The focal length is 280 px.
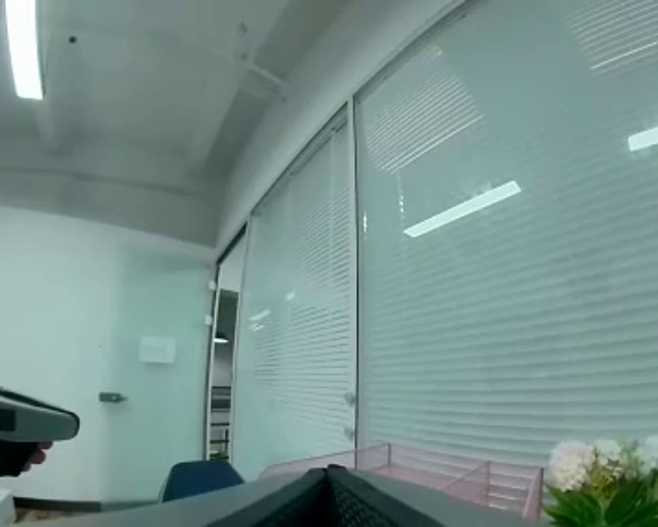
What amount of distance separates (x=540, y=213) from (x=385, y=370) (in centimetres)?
50.1

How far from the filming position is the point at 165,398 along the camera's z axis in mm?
1977

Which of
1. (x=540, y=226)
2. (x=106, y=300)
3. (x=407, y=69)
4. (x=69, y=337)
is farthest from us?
(x=106, y=300)

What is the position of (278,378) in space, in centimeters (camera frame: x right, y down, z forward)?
(-22.3, 49.0, 112.3)

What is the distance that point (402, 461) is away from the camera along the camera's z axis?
0.496 m

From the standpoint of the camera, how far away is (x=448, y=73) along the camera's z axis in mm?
791

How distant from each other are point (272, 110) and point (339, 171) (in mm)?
1773

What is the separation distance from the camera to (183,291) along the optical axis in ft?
8.139

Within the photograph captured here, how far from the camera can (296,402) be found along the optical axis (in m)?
0.956

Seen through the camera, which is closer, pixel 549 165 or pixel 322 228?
pixel 549 165

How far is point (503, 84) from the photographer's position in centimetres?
61.4

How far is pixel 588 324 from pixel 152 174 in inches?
140.70

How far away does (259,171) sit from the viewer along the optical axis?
2215 mm

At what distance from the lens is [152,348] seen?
209.2 centimetres

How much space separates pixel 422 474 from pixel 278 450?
741mm

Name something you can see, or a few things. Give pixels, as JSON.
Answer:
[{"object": "organizer", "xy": [450, 481]}]

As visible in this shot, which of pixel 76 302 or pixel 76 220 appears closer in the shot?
pixel 76 302

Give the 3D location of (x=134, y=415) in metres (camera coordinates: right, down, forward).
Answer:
(-1.608, 1.162, 1.771)
